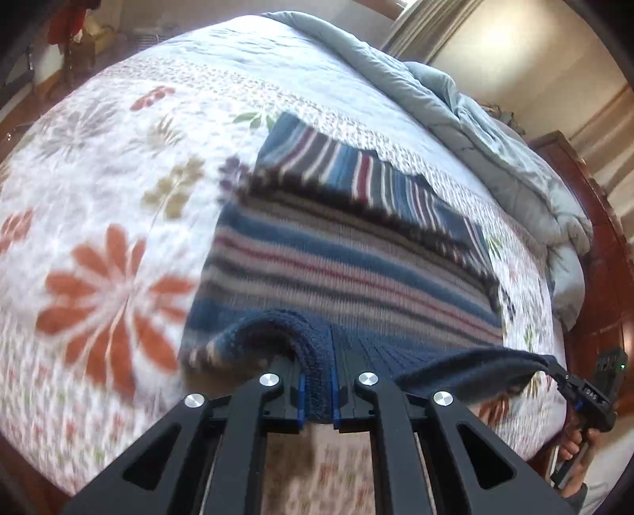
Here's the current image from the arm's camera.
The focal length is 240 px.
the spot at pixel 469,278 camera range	0.391m
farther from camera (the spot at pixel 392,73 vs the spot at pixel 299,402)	the spot at pixel 392,73
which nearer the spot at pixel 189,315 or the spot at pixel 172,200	the spot at pixel 189,315
